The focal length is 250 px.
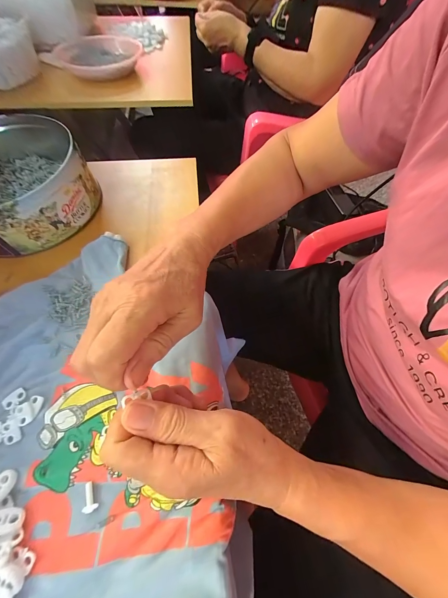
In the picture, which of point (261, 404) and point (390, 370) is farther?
point (261, 404)

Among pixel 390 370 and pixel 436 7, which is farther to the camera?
pixel 390 370

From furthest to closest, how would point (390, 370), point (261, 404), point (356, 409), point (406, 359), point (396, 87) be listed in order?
point (261, 404)
point (356, 409)
point (390, 370)
point (406, 359)
point (396, 87)

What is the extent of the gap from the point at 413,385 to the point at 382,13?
26.66 inches

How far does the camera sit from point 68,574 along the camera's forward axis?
18.5cm

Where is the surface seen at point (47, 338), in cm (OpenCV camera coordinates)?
(-18.2, 4.1, 27.0)

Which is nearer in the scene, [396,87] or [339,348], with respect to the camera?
[396,87]

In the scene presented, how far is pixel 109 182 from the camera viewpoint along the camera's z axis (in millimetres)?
394

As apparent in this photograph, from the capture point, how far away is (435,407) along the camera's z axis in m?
0.218

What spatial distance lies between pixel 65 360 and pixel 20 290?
10.1 cm

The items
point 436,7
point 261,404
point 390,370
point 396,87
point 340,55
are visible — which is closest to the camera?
point 436,7

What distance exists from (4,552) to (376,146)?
434 mm

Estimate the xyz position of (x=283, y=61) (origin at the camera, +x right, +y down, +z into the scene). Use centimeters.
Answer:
(13.4, -52.9, 54.6)

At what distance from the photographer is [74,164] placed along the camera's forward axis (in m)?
0.315

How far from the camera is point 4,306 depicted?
0.279 metres

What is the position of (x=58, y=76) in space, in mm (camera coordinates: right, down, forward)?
(-384, -517, 586)

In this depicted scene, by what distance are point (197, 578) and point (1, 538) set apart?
142mm

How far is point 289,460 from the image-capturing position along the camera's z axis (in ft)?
0.608

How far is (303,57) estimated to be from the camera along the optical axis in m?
0.536

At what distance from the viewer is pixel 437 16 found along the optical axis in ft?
0.513

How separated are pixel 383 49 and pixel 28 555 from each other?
0.467 m

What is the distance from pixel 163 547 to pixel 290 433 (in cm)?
59.3

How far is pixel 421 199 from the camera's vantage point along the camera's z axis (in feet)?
0.619
